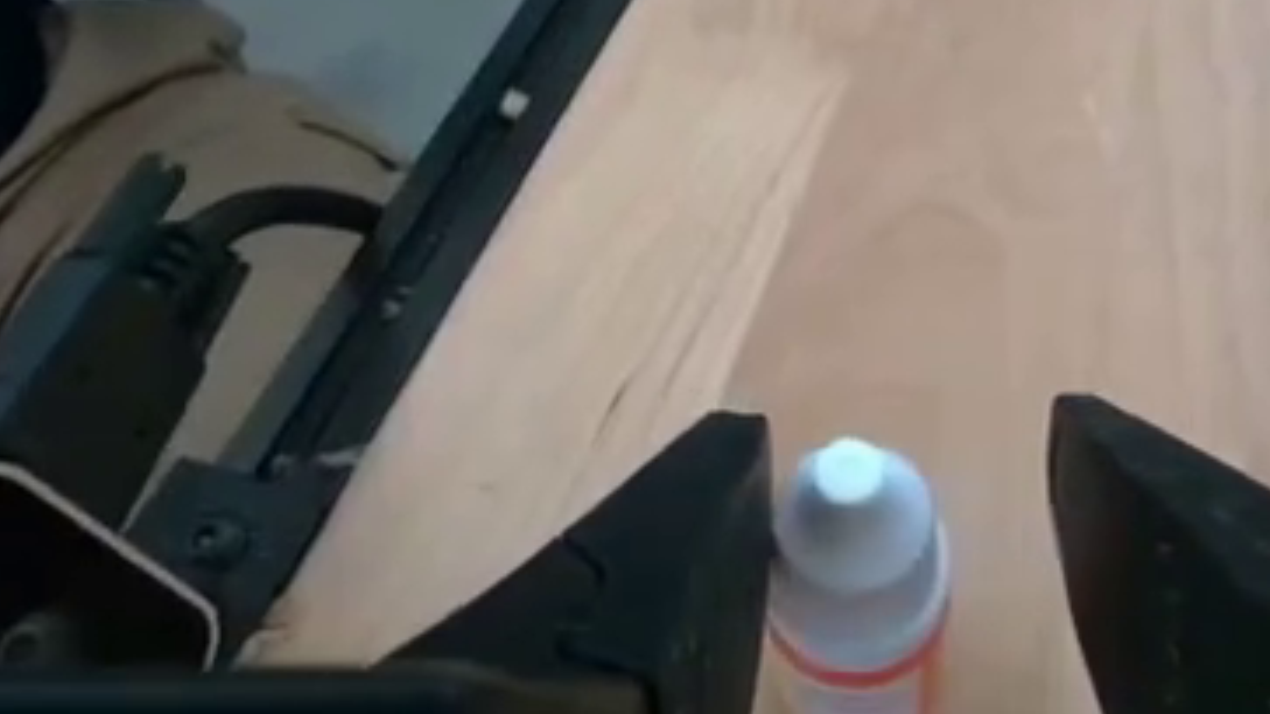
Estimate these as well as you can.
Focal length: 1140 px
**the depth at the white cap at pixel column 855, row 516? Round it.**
Close to 4 in.

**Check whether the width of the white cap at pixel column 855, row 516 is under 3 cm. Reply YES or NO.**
YES

